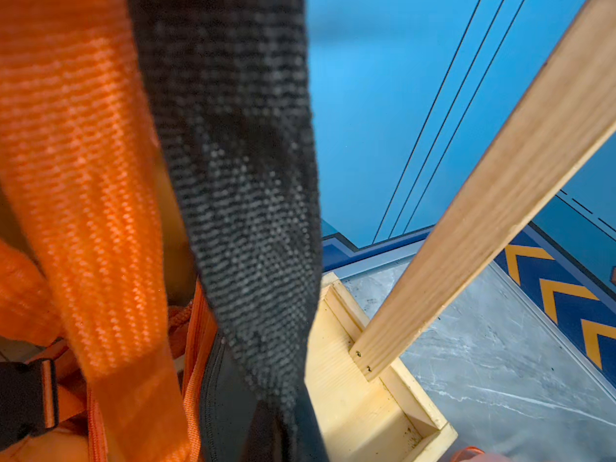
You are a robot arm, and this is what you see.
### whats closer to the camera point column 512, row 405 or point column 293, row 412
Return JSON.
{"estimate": "point column 293, row 412"}

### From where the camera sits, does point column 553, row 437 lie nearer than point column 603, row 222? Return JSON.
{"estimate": true}

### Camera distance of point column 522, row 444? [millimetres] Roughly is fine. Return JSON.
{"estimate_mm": 468}

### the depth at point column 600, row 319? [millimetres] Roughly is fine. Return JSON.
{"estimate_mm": 596}

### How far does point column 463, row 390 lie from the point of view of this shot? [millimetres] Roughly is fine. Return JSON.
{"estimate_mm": 498}

